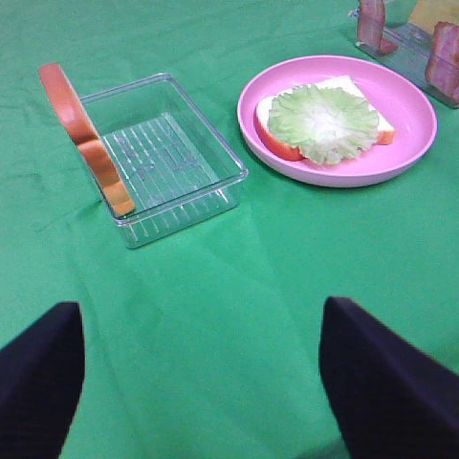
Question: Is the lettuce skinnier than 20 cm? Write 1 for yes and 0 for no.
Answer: 1

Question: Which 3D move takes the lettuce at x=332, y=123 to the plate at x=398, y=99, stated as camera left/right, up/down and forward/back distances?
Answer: 8.7 cm right / 3.5 cm up / 4.2 cm forward

